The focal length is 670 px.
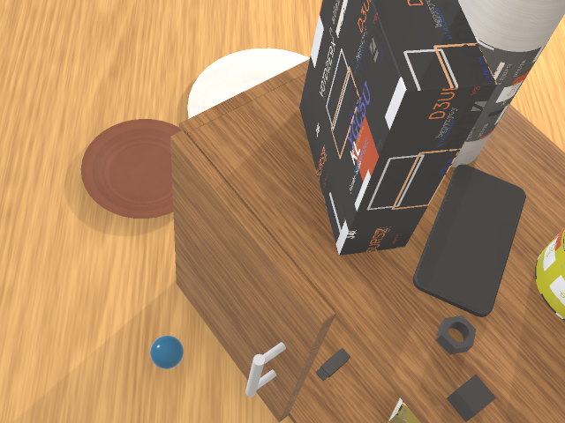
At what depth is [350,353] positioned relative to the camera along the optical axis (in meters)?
0.839

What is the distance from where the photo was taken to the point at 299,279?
548 millimetres

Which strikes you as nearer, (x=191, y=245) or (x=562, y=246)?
(x=562, y=246)

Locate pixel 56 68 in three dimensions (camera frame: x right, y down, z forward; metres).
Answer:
(-0.350, -0.222, 1.042)

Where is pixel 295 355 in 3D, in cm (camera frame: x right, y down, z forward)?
(1.2, 13.4, 62.6)

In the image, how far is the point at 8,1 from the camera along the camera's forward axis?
110.4 centimetres

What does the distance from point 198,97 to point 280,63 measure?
0.154 metres

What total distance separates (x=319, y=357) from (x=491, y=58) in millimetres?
453

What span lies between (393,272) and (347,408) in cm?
30.4

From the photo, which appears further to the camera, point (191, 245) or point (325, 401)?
point (325, 401)

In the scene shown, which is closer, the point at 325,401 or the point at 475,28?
the point at 475,28

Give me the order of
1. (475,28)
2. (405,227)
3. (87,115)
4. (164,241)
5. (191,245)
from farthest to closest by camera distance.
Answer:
(87,115), (164,241), (191,245), (405,227), (475,28)

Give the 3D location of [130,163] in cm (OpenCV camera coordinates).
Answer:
(-21.8, -6.9, 96.1)

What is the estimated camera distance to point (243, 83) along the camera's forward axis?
106.4cm

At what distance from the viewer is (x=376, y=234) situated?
544 millimetres

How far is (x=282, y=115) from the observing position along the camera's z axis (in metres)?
0.637

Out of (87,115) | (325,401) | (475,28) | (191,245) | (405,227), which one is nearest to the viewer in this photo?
(475,28)

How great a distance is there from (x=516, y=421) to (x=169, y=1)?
90.3 centimetres

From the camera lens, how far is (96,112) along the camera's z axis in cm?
100.6

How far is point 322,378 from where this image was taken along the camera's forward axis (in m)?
0.812

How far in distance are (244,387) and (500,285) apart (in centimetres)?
37.1

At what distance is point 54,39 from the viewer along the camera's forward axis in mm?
1073

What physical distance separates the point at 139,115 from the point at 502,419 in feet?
2.301
